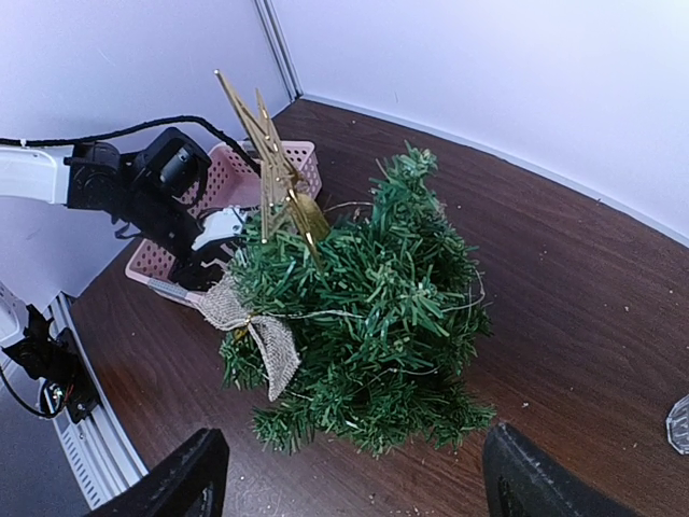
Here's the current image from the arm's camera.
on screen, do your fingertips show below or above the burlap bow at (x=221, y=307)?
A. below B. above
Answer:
A
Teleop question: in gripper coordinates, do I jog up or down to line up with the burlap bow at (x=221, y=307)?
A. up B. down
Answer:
B
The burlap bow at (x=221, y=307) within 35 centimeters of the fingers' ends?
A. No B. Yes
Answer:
B
